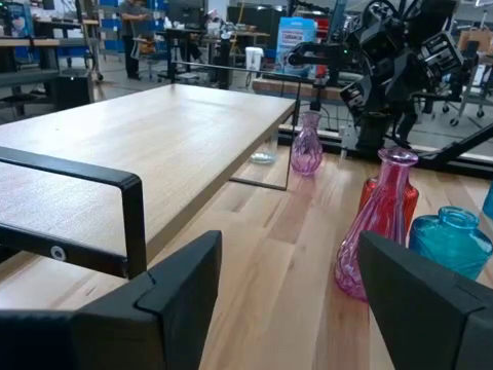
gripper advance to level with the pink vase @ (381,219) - 17.6 centimetres.
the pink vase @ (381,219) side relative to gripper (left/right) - Right.
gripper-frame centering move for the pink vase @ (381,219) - Right by 9.5 centimetres, then down by 7.3 centimetres.
